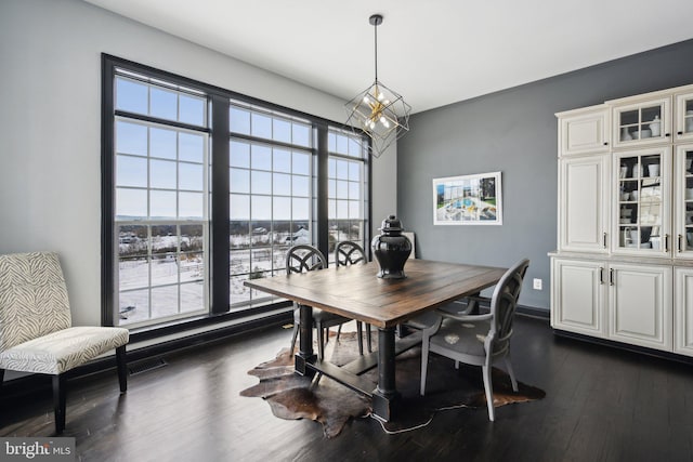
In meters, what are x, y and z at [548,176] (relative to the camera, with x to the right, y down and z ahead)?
(2.53, -0.68, 3.98)

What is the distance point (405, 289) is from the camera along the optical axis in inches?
87.0

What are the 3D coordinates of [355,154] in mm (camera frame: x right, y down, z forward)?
(146, -1221, 5039)

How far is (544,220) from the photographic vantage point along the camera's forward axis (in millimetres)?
4023

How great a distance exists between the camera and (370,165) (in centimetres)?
514

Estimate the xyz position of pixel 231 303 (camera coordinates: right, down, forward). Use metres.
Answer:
(-1.29, 0.81, 3.55)

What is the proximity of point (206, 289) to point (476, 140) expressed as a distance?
4.09 metres

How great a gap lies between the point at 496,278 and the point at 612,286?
1.46 metres

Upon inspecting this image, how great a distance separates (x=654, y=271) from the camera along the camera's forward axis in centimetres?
287

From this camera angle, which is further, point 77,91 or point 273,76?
point 273,76

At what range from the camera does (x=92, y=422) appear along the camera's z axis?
1.95m

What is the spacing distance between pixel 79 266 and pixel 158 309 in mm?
776

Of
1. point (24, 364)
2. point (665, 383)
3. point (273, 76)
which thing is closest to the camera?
point (24, 364)

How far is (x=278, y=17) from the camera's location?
2744 millimetres

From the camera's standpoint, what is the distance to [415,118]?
5320mm

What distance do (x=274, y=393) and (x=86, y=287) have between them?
1745 millimetres

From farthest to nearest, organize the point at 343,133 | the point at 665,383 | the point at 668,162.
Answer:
1. the point at 343,133
2. the point at 668,162
3. the point at 665,383

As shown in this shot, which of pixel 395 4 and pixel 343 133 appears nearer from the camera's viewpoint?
pixel 395 4

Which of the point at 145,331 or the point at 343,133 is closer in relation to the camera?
the point at 145,331

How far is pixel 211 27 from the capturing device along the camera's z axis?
288 centimetres

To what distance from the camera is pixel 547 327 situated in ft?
12.1

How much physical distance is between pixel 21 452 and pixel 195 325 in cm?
148

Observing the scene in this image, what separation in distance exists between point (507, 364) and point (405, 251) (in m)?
1.06
